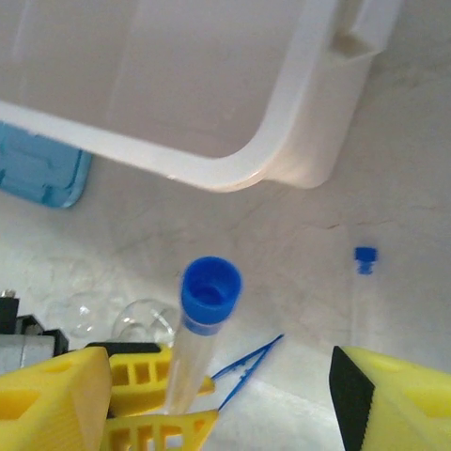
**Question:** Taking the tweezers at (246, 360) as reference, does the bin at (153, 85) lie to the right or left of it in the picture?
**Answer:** left

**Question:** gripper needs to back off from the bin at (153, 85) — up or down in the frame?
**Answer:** down

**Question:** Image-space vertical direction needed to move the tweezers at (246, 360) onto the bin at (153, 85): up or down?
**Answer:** up

